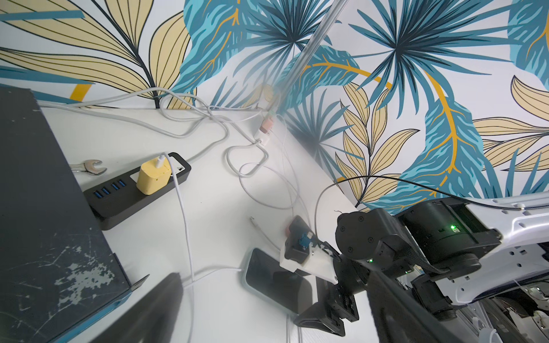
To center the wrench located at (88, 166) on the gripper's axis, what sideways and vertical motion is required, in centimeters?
left 28.2 centimeters / down 3.8 centimeters
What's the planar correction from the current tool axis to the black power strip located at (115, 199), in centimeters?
left 21.8 centimeters / down 6.4 centimeters
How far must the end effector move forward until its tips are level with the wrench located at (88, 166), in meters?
about 0.200 meters
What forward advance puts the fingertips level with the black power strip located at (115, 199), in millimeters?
about 156 millimeters
